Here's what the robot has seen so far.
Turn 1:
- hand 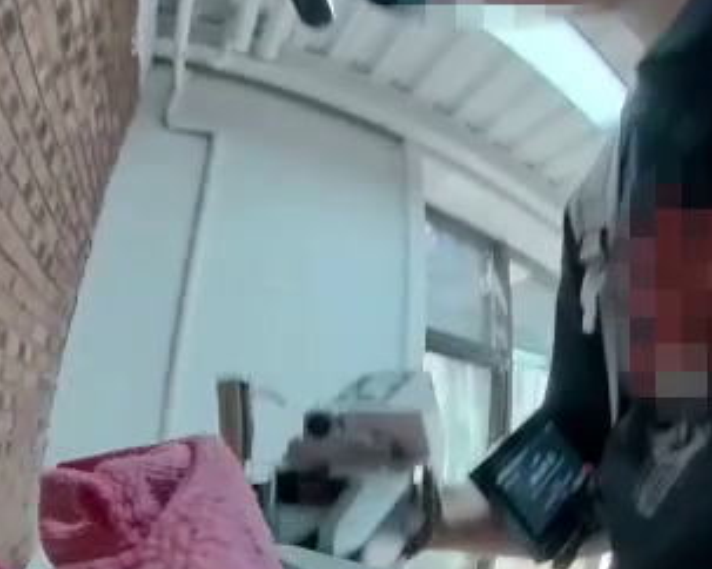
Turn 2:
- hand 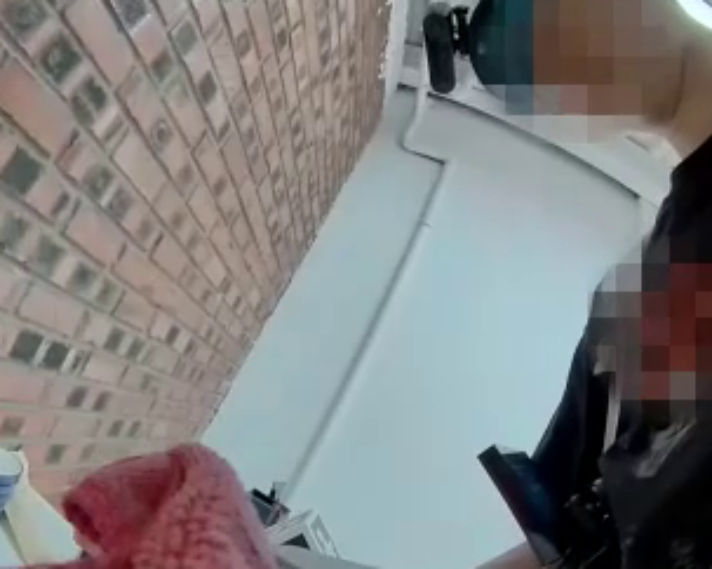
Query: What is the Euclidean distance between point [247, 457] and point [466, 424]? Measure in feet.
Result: Between point [247, 457] and point [466, 424], the distance is 2.7ft.
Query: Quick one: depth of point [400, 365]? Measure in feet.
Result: From the viewpoint of this photo, point [400, 365] is 4.4ft away.
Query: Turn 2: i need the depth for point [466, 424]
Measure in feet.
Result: The estimated depth of point [466, 424] from the camera is 4.2ft.
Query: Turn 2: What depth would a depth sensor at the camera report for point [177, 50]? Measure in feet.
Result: The distance from the camera to point [177, 50] comes out to 1.5ft.
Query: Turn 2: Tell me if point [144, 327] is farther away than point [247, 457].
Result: no
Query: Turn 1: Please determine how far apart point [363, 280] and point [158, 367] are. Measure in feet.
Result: Straight-line distance, point [363, 280] to point [158, 367]: 3.0ft.
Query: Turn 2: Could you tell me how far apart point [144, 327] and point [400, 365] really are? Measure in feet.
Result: Straight-line distance, point [144, 327] to point [400, 365]: 3.1ft.
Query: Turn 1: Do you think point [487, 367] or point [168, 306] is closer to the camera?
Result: Depth-wise, of point [487, 367] and point [168, 306], the nearer is point [168, 306].
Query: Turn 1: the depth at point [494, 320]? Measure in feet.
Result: The depth of point [494, 320] is 8.2ft.
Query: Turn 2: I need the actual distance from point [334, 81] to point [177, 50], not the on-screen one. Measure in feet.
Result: A string stretched from point [334, 81] to point [177, 50] would measure 2.2ft.
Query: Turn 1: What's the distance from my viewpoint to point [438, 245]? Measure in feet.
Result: Point [438, 245] appears at a camera distance of 7.9ft.
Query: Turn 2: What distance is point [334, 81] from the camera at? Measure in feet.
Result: Point [334, 81] is at a depth of 3.5ft.
